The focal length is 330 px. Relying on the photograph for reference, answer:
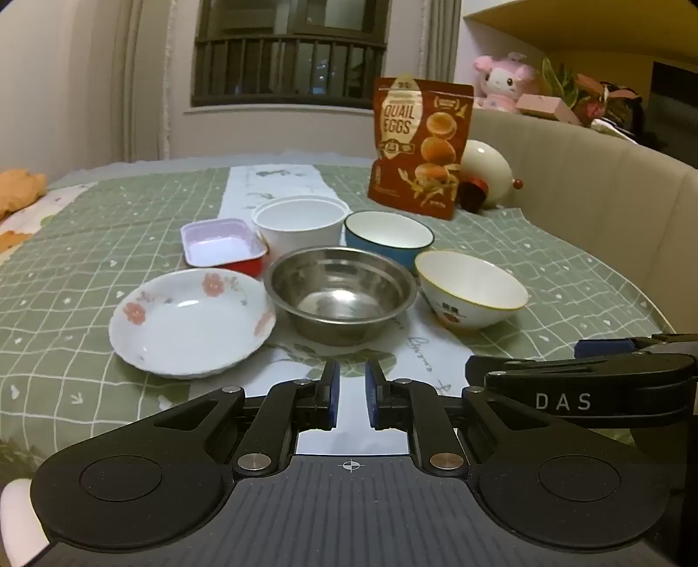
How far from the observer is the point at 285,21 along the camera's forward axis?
171.8 cm

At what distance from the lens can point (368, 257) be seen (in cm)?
41.9

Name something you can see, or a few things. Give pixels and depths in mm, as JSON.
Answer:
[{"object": "white tub", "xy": [299, 220], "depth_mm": 530}, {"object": "floral plate", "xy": [191, 322], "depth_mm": 342}, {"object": "cream egg-shaped ornament", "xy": [484, 172], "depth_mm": 807}, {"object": "steel bowl", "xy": [340, 297], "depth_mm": 410}, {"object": "quail-egg bag", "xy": [421, 148], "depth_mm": 744}, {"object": "gold-rimmed white bowl", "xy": [471, 289], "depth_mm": 425}]

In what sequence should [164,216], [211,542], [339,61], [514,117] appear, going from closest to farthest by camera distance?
[211,542] → [164,216] → [514,117] → [339,61]

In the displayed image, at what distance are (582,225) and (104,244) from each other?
107.6cm

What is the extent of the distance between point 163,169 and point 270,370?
1123mm

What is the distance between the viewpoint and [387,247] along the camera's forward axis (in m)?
0.429

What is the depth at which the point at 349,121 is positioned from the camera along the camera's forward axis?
215.8 centimetres

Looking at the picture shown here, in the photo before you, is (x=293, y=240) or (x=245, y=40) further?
(x=245, y=40)

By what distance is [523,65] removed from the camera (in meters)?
1.080

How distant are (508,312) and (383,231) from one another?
0.269m

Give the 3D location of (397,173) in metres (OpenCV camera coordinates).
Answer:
(0.122, -0.293, 0.785)

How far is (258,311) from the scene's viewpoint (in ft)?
1.160

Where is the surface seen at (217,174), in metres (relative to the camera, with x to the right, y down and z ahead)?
(-0.438, -0.380, 0.974)

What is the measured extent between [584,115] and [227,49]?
224.9 cm

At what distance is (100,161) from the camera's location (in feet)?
5.013

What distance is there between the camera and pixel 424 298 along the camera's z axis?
0.441 metres

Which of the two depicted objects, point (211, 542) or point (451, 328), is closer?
point (211, 542)
